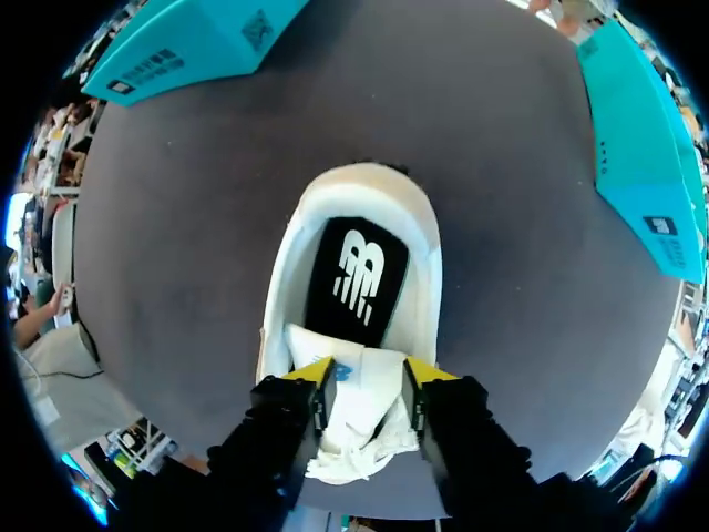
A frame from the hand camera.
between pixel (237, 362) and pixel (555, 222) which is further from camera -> Pixel (237, 362).
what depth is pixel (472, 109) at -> 164 millimeters.
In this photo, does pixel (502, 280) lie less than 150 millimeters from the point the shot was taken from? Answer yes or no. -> No.
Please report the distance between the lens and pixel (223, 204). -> 185 millimeters.
